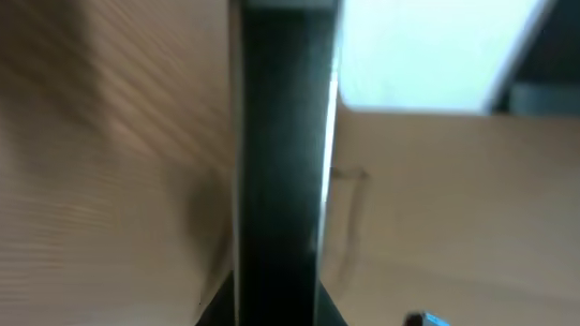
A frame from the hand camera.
<question>how far is it pixel (63,33) to the phone near (285,121)</question>
<answer>Roughly 22.1 centimeters.</answer>
<question>Range to pixel (147,30)?</question>
<answer>Approximately 26.8 centimeters.</answer>
<question>Estimate depth: pixel (61,322).</question>
<answer>It's roughly 22.6 centimeters from the lens.</answer>
<question>Tell me: pixel (191,241) or the phone near (285,121), which is nearer the camera?</question>
<answer>It looks like the phone near (285,121) is nearer.</answer>
